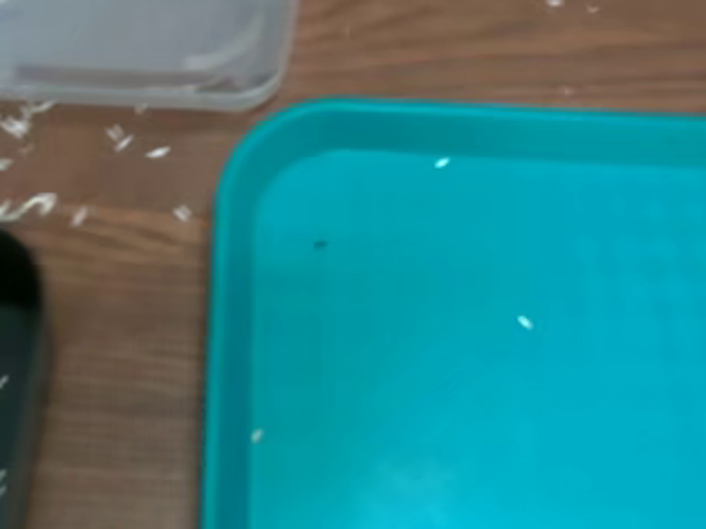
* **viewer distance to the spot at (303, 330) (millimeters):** 255
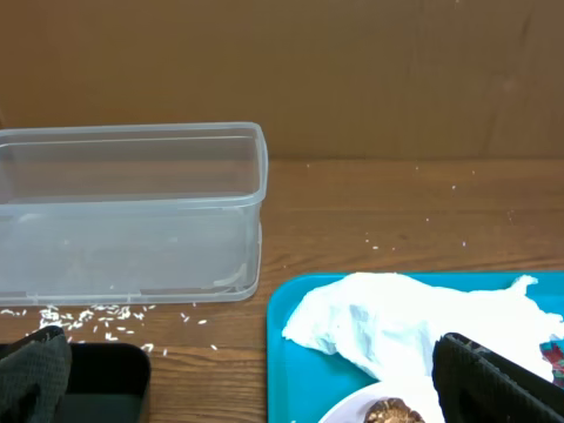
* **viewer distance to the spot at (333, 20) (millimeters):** 515
